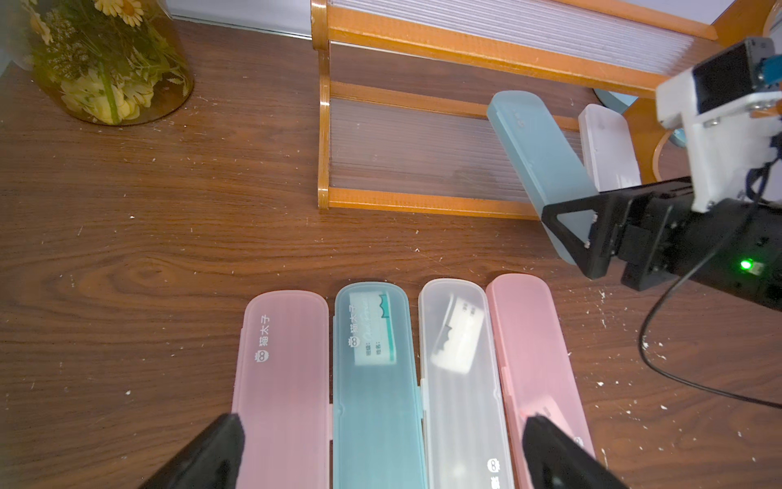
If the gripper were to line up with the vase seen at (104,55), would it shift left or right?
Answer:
left
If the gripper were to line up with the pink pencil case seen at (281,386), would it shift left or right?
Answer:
left
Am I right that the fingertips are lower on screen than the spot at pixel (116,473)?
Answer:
no
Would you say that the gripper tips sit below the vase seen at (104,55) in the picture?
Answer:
yes
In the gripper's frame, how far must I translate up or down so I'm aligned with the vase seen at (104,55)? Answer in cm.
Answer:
up: 13.8 centimetres
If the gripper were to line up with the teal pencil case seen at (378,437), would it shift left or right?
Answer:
left
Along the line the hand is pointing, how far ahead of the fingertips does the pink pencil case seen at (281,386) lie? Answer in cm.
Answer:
~10.0 centimetres
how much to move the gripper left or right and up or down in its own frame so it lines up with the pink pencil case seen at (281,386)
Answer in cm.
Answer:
left: 9.2 centimetres, down: 9.9 centimetres
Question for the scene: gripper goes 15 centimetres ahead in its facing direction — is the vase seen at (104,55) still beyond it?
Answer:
yes
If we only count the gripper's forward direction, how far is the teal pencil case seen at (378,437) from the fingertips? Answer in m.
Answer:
~0.082 metres
